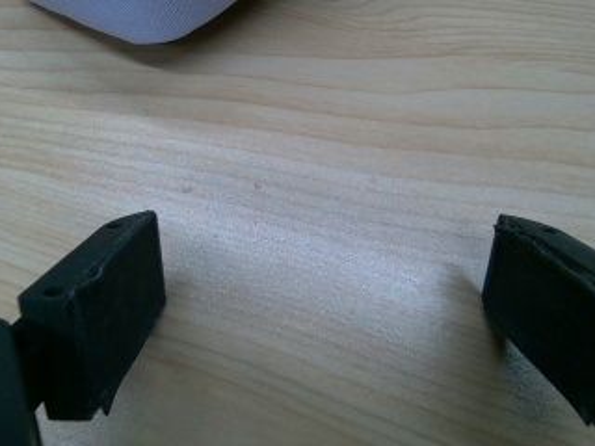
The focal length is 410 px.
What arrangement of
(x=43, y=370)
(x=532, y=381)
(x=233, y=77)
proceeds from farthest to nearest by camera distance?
(x=233, y=77) → (x=532, y=381) → (x=43, y=370)

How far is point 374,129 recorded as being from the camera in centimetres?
12.5

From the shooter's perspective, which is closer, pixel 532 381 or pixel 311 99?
pixel 532 381

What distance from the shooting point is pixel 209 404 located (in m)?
0.088

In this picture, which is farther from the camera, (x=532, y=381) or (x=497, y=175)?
(x=497, y=175)

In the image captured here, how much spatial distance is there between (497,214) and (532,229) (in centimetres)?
3.1

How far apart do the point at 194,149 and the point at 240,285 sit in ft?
0.148

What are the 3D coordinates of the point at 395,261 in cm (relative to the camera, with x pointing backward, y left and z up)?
(-10.5, -2.5, -1.0)

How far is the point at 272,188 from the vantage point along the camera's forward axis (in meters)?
0.114

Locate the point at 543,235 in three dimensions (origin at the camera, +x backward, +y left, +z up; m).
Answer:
(-0.079, -0.048, -0.002)

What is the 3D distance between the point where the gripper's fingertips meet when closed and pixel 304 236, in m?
0.008

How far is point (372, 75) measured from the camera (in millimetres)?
135

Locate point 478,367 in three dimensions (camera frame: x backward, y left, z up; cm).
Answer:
(-9.3, -4.1, -3.3)

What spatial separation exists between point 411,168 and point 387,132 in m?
0.014

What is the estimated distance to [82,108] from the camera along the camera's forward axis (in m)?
0.127

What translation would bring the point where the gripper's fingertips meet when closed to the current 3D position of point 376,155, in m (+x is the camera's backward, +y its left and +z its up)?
(-0.007, -0.017, 0.026)

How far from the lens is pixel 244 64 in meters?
0.137

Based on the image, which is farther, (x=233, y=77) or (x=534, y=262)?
(x=233, y=77)

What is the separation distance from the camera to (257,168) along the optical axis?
0.117 meters

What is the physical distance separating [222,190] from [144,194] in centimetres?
2.2

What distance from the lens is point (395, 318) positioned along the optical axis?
0.098m

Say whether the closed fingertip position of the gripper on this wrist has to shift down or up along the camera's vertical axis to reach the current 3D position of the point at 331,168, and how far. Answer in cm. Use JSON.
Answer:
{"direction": "up", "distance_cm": 2.2}

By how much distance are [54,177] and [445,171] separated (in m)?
0.113

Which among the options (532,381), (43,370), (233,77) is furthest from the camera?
(233,77)

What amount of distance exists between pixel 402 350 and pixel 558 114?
0.305ft

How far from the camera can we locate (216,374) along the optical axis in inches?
3.59

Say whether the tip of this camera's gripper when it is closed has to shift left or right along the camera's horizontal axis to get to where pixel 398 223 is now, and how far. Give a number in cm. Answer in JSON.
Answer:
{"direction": "right", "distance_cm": 2.1}
